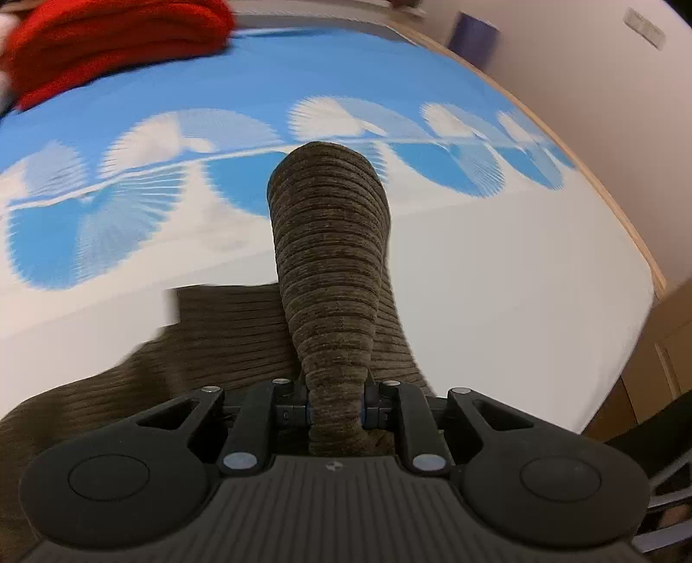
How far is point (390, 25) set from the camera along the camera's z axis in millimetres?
1087

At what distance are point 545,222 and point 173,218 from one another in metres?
0.60

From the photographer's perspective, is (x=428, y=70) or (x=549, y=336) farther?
(x=428, y=70)

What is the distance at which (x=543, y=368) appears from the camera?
12.99 inches

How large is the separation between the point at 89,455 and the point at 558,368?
45.1 cm

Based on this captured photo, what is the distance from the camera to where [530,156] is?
64.1 centimetres

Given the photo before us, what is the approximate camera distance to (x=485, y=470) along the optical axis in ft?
0.18

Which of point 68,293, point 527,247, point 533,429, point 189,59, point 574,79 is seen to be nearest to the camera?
point 533,429

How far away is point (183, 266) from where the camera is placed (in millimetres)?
291

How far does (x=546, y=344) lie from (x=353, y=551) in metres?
0.41

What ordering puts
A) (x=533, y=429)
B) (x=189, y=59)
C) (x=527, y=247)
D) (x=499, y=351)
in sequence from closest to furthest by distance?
(x=533, y=429) < (x=499, y=351) < (x=527, y=247) < (x=189, y=59)

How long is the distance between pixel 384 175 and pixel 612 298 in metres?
0.48

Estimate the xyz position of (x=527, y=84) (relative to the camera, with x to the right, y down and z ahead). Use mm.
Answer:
(809, -871, 991)

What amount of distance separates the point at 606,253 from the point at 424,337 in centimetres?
53.9

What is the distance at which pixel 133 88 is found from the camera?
453 millimetres

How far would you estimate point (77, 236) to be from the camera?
0.893 ft

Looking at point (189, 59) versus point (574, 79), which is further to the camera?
point (574, 79)

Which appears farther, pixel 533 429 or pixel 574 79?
pixel 574 79

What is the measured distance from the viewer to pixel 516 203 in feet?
1.65

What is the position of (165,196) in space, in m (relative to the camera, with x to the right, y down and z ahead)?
(-0.205, -0.109, 0.332)

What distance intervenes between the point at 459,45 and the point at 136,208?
1.42 m

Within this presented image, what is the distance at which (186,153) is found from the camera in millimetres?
379

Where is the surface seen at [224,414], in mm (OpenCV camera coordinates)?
(-34, 37, 86)
